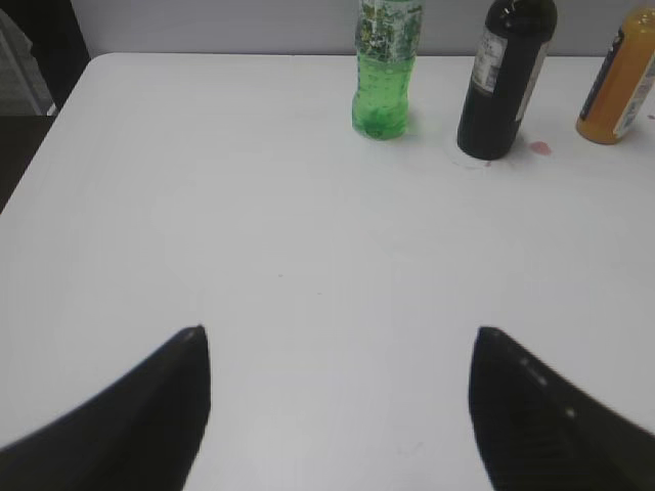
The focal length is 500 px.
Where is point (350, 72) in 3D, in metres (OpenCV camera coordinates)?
(0.026, -0.204, 0.648)

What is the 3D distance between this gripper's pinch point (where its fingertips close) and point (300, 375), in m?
0.253

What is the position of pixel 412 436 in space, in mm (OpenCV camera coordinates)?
(54, 136, 333)

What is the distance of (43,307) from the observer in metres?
0.399

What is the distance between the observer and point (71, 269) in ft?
1.394

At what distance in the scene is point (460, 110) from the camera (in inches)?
23.29

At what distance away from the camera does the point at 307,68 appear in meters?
0.653

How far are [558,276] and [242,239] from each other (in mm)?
273

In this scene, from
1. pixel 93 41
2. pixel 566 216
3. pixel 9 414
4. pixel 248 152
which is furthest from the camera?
pixel 93 41

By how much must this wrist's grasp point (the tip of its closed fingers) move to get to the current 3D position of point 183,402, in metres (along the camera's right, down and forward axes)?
(-0.031, 0.002, -0.019)

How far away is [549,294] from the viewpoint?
0.412 meters

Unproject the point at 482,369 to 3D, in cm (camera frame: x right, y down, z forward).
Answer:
(3.3, 3.1, 11.1)

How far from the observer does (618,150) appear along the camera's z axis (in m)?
0.543

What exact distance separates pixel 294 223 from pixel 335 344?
0.131 metres

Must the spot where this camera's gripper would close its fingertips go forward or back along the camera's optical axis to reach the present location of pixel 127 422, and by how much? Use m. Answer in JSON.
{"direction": "back", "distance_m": 0.043}

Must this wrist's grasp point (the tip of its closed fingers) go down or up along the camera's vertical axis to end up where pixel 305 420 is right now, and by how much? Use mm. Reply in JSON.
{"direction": "down", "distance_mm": 96}

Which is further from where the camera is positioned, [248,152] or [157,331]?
[248,152]

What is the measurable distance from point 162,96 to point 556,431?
1.980 feet

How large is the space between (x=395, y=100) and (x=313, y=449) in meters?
0.353

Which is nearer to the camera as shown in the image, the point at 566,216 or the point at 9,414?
the point at 9,414

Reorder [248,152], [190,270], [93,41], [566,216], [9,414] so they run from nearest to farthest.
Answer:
[9,414] < [190,270] < [566,216] < [248,152] < [93,41]

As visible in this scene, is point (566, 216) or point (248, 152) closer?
point (566, 216)

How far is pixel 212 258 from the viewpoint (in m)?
0.436

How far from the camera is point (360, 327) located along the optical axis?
1.275ft

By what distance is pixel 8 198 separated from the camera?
49.2cm

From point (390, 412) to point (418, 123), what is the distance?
34.3 cm

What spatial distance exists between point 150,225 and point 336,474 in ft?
0.890
